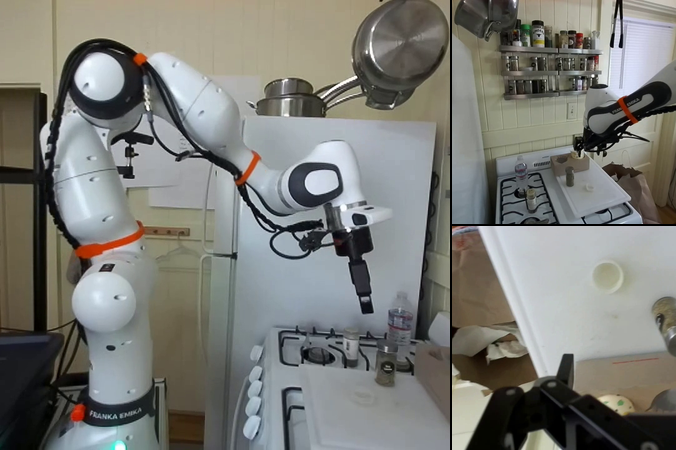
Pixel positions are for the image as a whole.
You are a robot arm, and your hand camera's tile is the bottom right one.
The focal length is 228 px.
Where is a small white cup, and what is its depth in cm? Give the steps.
Location: (608, 276)
Opposite edges: (595, 266), (621, 286)
Size in the image = √((621 - 595)² + (286 - 266)²) = 33 px
Real size ≈ 4.5 cm
Distance from the camera = focal length · real size / size in the image = 228 · 4.5 / 33 = 31.1 cm
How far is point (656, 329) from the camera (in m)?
0.38
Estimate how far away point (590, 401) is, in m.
0.09
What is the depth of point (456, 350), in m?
0.62
